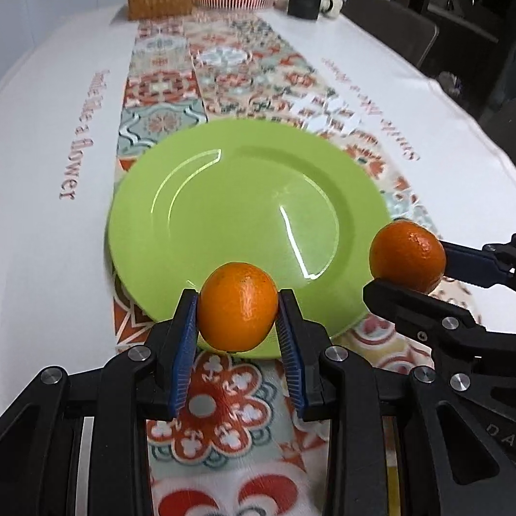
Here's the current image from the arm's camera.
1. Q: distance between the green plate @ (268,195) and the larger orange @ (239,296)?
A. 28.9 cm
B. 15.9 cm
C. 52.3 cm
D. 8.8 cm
B
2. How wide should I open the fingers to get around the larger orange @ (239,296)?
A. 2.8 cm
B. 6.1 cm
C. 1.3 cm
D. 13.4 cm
A
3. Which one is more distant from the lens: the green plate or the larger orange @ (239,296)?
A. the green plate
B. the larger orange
A
